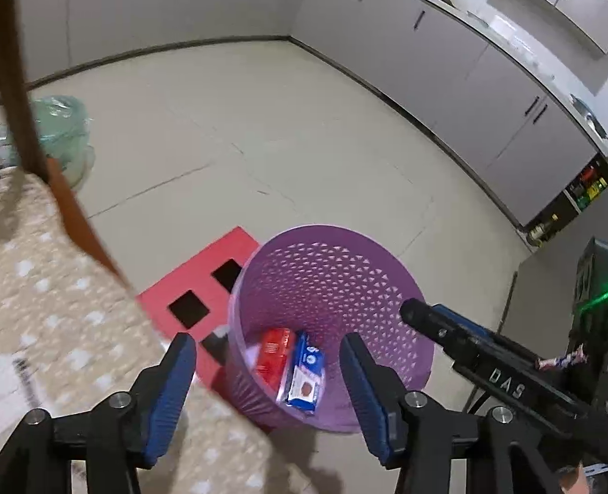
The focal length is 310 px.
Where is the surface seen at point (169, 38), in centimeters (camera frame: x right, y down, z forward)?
(-67.5, -113.1, 126.0)

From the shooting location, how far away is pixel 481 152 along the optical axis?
57.74 inches

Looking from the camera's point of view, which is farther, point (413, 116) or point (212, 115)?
point (413, 116)

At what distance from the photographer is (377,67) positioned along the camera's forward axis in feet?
5.333

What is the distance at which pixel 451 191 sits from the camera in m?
1.389

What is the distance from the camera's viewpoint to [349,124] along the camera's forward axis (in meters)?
1.386

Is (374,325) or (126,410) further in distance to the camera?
(374,325)

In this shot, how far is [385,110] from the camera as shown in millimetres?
1655

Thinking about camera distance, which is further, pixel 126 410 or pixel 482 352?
pixel 482 352

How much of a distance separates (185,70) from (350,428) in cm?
153.8

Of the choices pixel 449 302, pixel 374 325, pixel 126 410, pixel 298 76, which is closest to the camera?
pixel 126 410

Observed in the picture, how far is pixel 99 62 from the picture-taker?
1.057 metres

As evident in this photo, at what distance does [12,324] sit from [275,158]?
97.2cm

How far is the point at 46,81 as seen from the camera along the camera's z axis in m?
0.893

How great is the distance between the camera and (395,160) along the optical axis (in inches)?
52.71

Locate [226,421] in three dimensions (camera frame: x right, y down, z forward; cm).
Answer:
(-4.8, 11.4, 17.3)

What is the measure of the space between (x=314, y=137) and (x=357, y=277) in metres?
0.956

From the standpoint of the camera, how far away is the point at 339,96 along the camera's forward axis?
154.5 cm

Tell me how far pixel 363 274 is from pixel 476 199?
1.414 m

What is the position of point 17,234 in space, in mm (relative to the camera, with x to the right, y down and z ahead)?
(-257, -15, 189)

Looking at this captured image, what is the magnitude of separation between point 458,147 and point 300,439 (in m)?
1.652

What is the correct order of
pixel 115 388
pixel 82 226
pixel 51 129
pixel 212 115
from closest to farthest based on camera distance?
pixel 115 388 → pixel 82 226 → pixel 51 129 → pixel 212 115

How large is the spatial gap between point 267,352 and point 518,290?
3.829 feet
